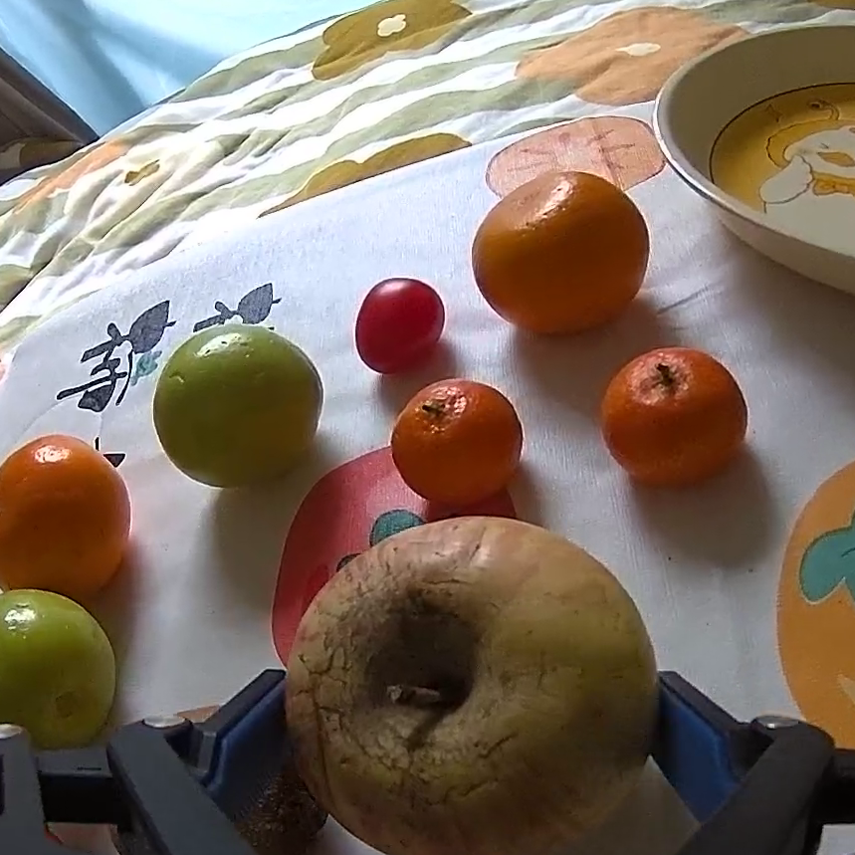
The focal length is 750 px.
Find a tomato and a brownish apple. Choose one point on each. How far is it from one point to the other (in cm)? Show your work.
Tomato: at (397, 320), depth ≈ 24.7 cm
Brownish apple: at (469, 694), depth ≈ 11.1 cm
Gap in the image plane ≈ 9.5 cm
Depth gap = 24.7 - 11.1 = 13.6 cm
Distance = √(gap in the image plane² + depth gap²) = √(9.5² + 13.6²) = 16.6 cm
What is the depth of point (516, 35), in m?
0.843
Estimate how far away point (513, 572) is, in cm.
11.7
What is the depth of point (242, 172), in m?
0.870
